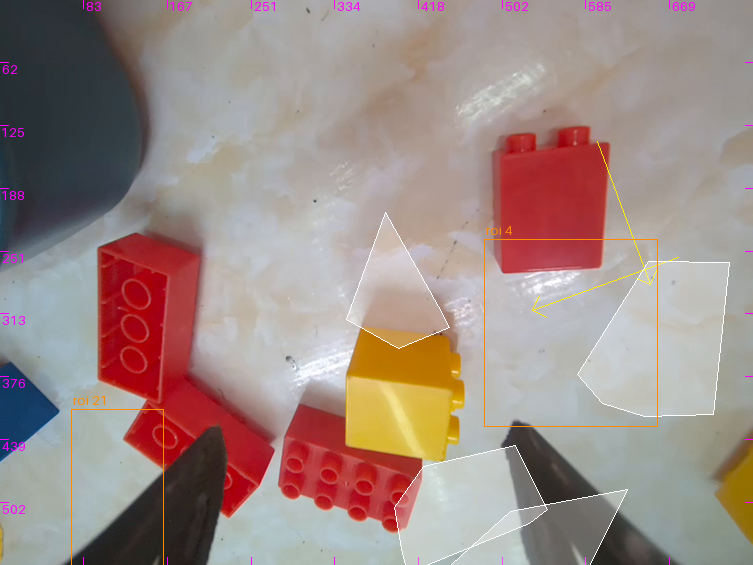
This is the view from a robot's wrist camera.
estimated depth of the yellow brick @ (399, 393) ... 12.5cm.
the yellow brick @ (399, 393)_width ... 4.3cm.
